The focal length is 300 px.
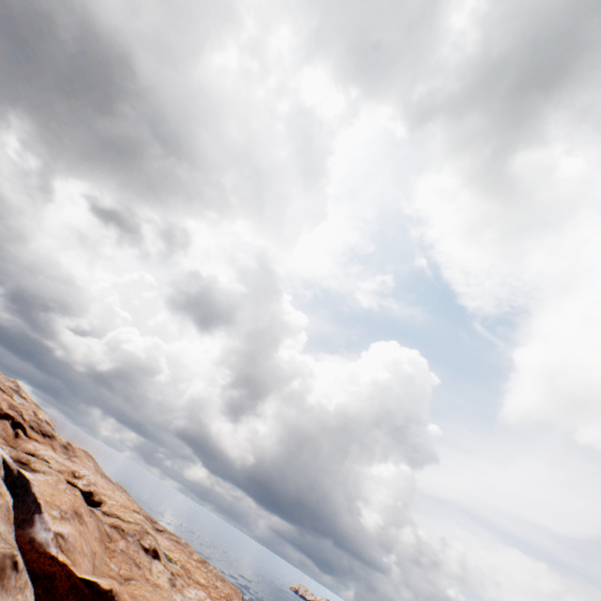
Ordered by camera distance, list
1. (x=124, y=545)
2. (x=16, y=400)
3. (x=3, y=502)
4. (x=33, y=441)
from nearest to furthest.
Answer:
(x=3, y=502)
(x=124, y=545)
(x=33, y=441)
(x=16, y=400)

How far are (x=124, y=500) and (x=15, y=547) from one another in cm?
3628

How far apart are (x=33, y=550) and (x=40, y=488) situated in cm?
472

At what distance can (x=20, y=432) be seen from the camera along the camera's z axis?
39531 mm

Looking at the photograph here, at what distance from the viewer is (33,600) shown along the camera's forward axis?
1591 centimetres

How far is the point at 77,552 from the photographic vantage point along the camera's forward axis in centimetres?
2181

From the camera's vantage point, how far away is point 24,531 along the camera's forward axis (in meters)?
20.1

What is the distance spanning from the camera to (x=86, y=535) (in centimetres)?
2455

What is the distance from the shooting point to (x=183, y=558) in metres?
47.5

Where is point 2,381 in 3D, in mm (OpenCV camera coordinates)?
(-50943, 13879, 51344)

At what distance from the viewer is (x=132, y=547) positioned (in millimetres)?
29578

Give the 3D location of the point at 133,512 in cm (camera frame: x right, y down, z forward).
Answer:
(-1999, 2539, 3603)

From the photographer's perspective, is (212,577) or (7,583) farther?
(212,577)

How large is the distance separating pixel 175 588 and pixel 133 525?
7.40 metres

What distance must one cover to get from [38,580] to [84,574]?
3.16 metres

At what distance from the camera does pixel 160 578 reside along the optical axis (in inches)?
1144

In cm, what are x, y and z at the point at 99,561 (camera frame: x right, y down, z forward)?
(-1639, 2121, 2445)

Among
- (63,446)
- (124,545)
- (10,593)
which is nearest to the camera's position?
(10,593)

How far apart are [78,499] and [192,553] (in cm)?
3592

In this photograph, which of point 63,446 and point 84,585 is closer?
point 84,585

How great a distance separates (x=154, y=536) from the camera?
112 feet

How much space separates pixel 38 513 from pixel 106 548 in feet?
30.8

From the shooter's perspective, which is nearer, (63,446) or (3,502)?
(3,502)
